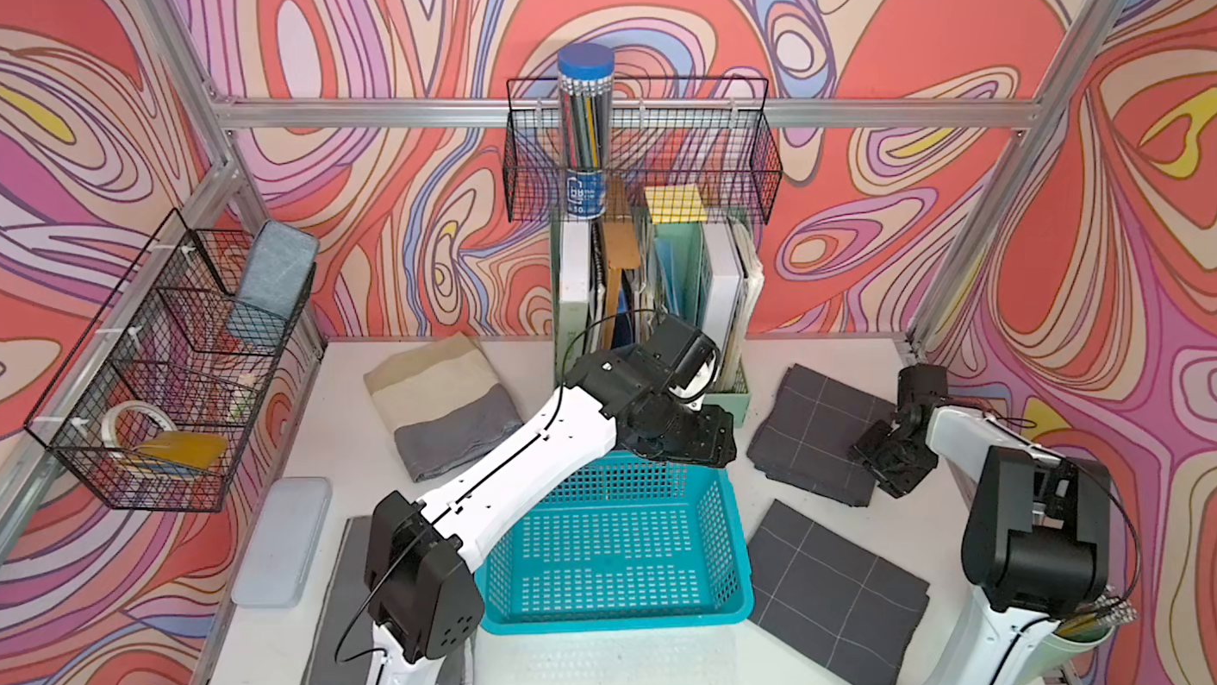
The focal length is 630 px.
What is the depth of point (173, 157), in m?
0.850
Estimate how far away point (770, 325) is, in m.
1.255
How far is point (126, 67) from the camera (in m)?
0.762
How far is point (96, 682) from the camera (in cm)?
70.7
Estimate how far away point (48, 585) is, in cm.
65.8
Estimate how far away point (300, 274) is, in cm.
83.6
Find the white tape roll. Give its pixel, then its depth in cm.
(110, 429), 66.9 cm
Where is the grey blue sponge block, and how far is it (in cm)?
(280, 262), 82.2 cm
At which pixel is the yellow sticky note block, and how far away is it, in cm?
(665, 203), 93.1 cm
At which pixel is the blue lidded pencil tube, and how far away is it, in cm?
(584, 67), 73.3 cm
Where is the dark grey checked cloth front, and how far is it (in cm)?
(849, 611), 88.4 cm
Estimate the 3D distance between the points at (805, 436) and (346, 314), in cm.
87.8
